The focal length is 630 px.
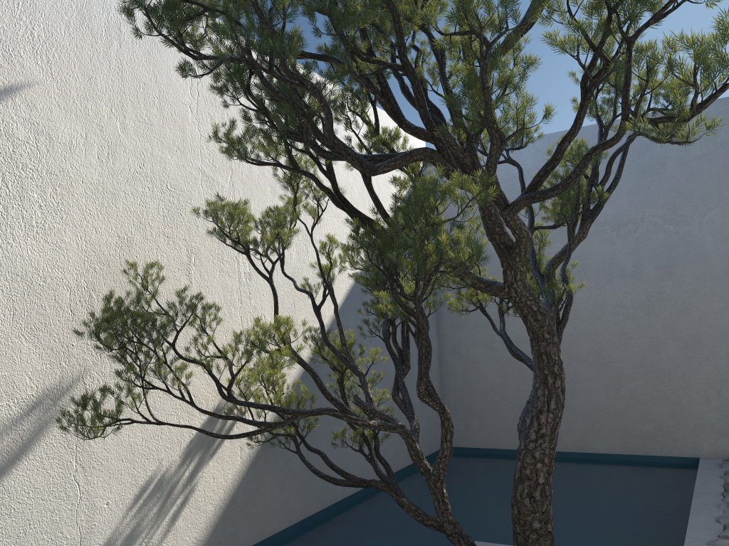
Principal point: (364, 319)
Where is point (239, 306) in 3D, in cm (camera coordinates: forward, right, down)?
(359, -71, -7)

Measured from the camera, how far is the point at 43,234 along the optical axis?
2.59m

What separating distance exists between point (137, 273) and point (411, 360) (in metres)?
3.14

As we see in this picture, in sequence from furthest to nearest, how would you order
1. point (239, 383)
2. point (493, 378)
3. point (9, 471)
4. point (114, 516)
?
point (493, 378) > point (239, 383) > point (114, 516) > point (9, 471)

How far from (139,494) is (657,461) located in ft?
13.3

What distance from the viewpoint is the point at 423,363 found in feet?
7.84

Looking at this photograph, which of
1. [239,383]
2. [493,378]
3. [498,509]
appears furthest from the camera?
[493,378]

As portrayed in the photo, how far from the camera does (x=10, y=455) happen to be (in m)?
2.41

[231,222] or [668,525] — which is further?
[668,525]

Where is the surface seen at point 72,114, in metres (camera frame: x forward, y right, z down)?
(2.74, -1.27, -0.89)

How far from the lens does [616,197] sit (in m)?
5.18

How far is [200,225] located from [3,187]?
3.46ft

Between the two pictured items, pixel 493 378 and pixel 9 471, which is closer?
pixel 9 471

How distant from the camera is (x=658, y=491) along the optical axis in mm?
4256

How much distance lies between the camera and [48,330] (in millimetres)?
2579

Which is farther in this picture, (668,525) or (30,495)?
(668,525)

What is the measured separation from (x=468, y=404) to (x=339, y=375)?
2.79 metres

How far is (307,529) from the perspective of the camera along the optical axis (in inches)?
155

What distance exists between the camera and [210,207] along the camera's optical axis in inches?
97.9

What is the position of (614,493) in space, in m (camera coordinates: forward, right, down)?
(4.29, 1.70, 1.19)

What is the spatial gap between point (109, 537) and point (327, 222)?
250cm

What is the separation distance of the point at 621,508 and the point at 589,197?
2.11m

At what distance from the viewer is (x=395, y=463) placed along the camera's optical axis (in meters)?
5.10
